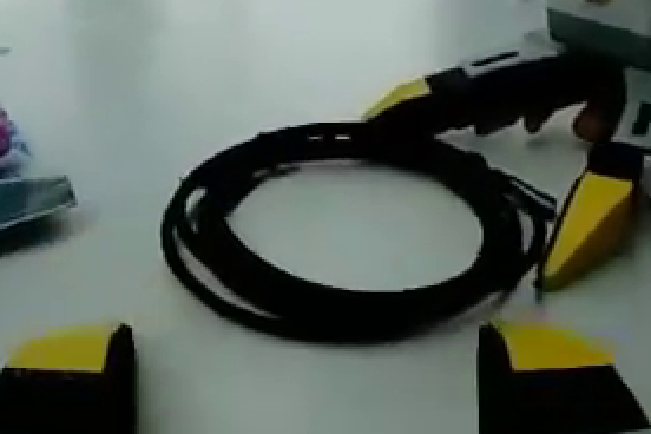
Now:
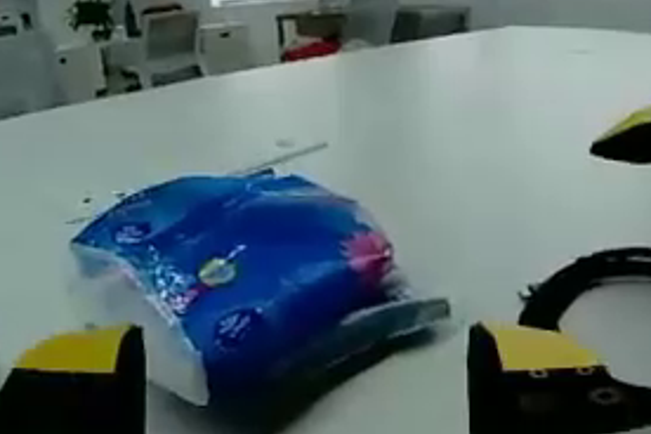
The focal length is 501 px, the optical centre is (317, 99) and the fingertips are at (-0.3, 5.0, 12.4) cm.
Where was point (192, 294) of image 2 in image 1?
out of view
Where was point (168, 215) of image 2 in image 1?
out of view
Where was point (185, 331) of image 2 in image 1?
out of view
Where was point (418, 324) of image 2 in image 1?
[31, 212]
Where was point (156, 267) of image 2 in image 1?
out of view
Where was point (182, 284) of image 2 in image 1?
out of view
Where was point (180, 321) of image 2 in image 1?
out of view
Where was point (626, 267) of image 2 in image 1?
[329, 150]
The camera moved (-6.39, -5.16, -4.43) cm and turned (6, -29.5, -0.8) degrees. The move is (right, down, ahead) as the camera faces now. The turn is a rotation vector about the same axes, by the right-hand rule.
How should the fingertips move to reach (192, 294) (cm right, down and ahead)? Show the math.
Match in image 1: out of view, so can't triangulate
Estimated depth ≈ 18.3 cm
Right of the camera ≈ -4.9 cm
Down from the camera ≈ 7.7 cm
Offset = (right, down, depth) − fingertips = (-4.9, 7.7, 18.3) − (-0.3, 5.0, 12.4) = (-4.6, 2.7, 5.9) cm
Between the fingers? no
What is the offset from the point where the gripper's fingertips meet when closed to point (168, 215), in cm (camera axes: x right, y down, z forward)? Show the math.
Match in image 1: out of view, so can't triangulate
Estimated depth ≈ 21.7 cm
Right of the camera ≈ -6.8 cm
Down from the camera ≈ 5.3 cm
Offset = (right, down, depth) − fingertips = (-6.8, 5.3, 21.7) − (-0.3, 5.0, 12.4) = (-6.5, 0.3, 9.3) cm
Between the fingers? no
